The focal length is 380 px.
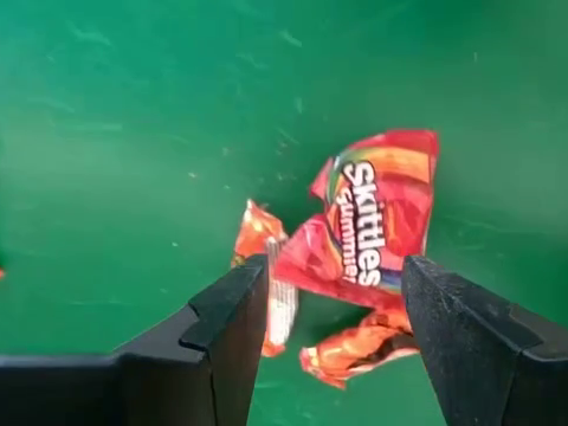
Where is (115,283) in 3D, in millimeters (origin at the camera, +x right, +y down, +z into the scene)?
(-101, 42, 238)

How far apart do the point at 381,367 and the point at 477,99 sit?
0.500 ft

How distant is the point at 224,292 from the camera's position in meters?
0.081

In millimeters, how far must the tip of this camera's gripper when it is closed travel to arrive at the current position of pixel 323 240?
64

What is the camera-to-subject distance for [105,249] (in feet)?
0.773

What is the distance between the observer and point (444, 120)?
190mm

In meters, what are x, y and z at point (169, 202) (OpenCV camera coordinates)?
(-0.064, -0.006, 0.224)

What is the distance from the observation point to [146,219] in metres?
0.228

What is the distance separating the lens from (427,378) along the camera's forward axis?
0.209m

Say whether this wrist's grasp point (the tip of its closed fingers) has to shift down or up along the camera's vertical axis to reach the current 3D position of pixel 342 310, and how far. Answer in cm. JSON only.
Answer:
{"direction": "down", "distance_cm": 3.6}

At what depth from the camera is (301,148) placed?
0.205 metres

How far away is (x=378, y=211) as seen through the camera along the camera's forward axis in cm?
16.8

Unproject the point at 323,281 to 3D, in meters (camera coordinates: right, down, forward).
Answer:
(0.018, 0.031, 0.176)

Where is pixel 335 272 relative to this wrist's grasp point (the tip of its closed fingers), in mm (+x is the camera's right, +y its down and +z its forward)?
(5, 9, 65)

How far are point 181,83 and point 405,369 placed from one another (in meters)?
0.201

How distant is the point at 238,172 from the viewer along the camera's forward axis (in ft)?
0.700

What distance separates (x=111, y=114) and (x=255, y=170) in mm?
88

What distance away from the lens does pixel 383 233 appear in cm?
16.8

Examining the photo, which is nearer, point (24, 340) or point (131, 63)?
point (131, 63)

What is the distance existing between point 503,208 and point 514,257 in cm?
2.7

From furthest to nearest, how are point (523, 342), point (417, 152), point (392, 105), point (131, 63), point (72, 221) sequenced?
point (72, 221)
point (131, 63)
point (392, 105)
point (417, 152)
point (523, 342)

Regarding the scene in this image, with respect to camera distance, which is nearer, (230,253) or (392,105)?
(392,105)

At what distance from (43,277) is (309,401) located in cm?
17.9

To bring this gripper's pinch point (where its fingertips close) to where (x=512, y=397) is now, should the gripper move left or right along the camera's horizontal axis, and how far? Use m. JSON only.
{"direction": "right", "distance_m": 0.018}

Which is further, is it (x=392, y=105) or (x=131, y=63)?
(x=131, y=63)

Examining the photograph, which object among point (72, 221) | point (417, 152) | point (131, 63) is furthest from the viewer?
point (72, 221)

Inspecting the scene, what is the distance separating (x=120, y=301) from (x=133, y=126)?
105 mm
